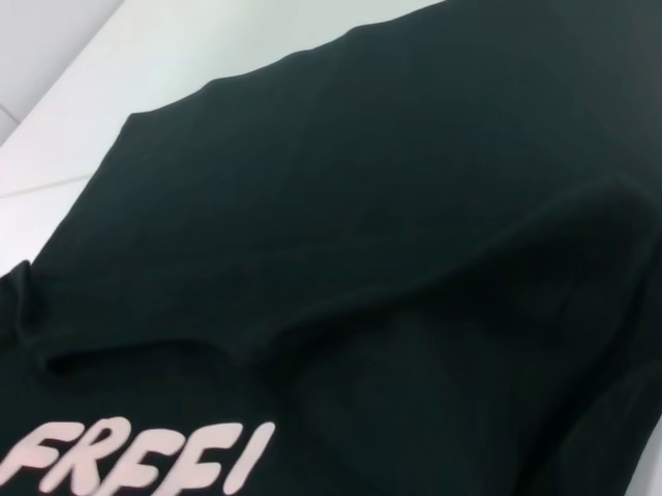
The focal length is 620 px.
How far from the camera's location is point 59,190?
0.670 meters

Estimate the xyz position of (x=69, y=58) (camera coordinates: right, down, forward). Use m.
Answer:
(-0.435, -0.312, 1.030)

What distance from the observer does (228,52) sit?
684 millimetres

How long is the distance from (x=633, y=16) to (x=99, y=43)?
0.862 meters

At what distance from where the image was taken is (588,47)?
0.367 m

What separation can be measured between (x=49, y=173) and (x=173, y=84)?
0.175 m

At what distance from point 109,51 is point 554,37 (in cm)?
75.4

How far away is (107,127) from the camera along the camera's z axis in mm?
725

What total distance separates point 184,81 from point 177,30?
17.9 centimetres

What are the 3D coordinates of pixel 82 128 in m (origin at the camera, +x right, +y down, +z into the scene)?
(-0.309, -0.148, 0.768)

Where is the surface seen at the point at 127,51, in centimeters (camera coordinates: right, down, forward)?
(-29.5, -28.1, 89.2)

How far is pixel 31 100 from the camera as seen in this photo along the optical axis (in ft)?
3.217

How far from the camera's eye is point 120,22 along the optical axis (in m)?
1.027

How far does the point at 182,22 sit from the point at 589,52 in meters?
0.627

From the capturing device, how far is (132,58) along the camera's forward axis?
2.808 feet

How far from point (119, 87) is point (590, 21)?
23.77 inches

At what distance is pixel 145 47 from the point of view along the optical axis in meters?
0.860

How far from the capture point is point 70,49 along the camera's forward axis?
1031mm
